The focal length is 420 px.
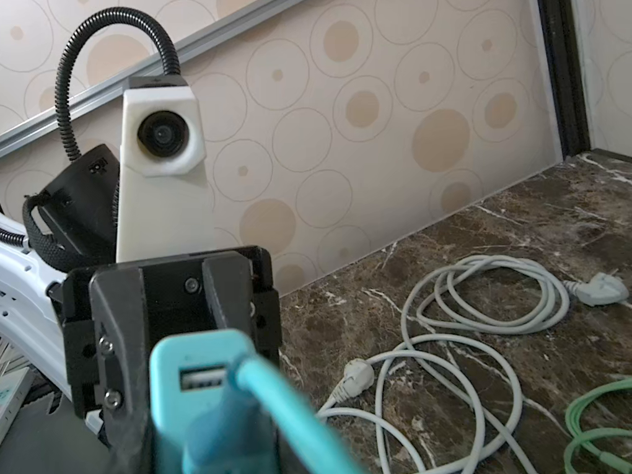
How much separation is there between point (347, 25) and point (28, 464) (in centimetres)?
82.0

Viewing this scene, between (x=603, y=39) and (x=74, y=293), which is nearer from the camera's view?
(x=74, y=293)

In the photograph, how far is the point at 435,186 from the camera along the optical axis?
82.5cm

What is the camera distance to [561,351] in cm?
52.4

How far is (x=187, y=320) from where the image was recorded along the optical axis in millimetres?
190

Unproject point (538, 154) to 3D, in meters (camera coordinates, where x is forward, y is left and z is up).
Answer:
(0.863, -0.388, 0.147)

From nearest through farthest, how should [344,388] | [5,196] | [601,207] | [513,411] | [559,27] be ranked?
[513,411] → [344,388] → [5,196] → [601,207] → [559,27]

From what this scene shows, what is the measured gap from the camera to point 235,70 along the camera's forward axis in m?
0.632

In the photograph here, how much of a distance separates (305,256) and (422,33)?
405 millimetres

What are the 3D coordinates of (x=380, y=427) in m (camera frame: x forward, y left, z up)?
(0.501, -0.061, -0.189)

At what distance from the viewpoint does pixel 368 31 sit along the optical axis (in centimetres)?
67.8

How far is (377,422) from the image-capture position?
49.9cm

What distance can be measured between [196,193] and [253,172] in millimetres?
526

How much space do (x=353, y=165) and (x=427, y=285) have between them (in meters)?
0.225

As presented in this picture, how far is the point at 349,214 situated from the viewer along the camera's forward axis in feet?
2.608

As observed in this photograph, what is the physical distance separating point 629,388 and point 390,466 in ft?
0.738

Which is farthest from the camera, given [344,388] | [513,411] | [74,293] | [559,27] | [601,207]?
[559,27]

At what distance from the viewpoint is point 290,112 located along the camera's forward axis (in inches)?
27.10

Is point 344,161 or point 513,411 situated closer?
point 513,411

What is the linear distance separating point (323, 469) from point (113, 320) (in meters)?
0.101

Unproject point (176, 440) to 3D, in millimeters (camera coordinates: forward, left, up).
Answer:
(80, 27, -36)

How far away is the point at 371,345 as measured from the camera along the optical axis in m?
0.605

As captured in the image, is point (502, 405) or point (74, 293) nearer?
point (74, 293)
